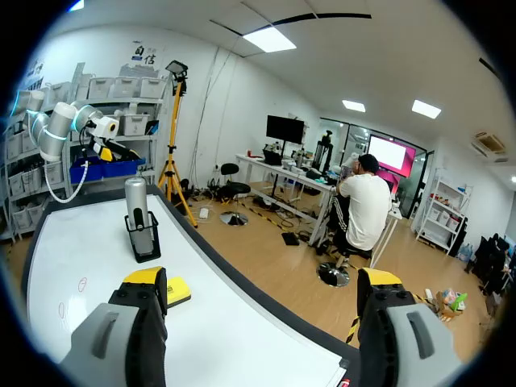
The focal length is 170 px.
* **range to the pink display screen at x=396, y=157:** 145.4 cm
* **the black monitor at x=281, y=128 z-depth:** 243.8 cm
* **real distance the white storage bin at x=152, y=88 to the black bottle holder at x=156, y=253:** 186.7 cm
